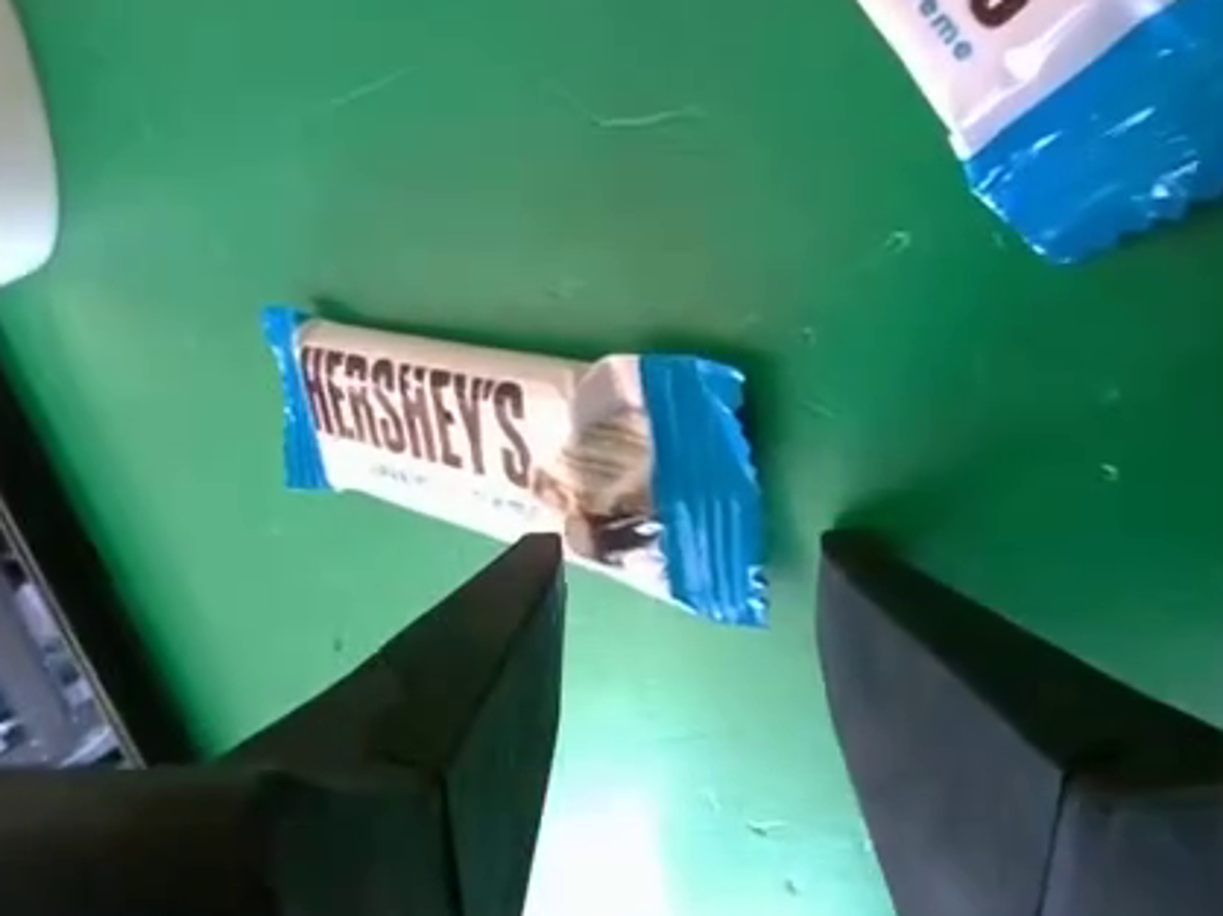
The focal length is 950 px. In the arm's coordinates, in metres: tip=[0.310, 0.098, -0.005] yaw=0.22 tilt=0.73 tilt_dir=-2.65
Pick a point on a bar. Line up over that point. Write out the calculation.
Bar: pixel (519, 446)
Going straight down, the gripper lands at: (706, 582)
Error right in the picture ≈ -0.027 m
Error up in the picture ≈ 0.009 m
Picture right, in the arm's axes = (cos(yaw), sin(yaw)) = (cos(0.22), sin(0.22)) = (0.976, 0.218)
Picture up, in the arm's axes = (-sin(yaw), cos(yaw)) = (-0.218, 0.976)
Move = error right * picture right + error up * picture up = -0.027 * (0.976, 0.218) + 0.009 * (-0.218, 0.976) = (-0.028, 0.003) m
Goal = tip + move = (0.310, 0.098) + (-0.028, 0.003) = (0.282, 0.101) m
Length of the move = sqrt((-0.028)^2 + 0.003^2) = 0.028 m
Already lined up (within 0.02 m)? 0.028 >= 0.02, so no
